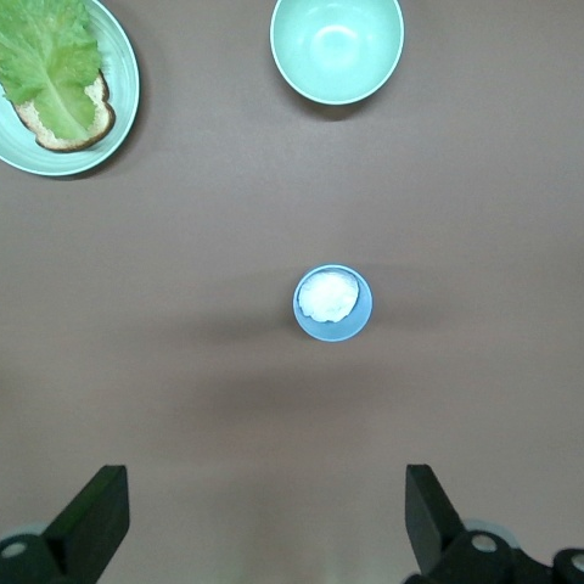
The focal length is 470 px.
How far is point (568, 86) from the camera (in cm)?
53.5
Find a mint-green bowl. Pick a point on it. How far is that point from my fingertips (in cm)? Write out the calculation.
Where the fingertips would meet: pixel (268, 475), depth: about 16.4 cm
Mint-green bowl: pixel (336, 48), depth: about 51.2 cm
Forward = object depth - fingertip depth = 51.2 - 16.4 = 34.8 cm
Right of the fingertips: about 5.2 cm
Down from the fingertips: about -33.5 cm
Straight-line distance = sqrt(forward^2 + right^2 + down^2) = sqrt(34.8^2 + 5.2^2 + (-33.5)^2) = 48.6 cm
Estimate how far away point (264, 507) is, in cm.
62.7
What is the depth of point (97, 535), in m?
0.128
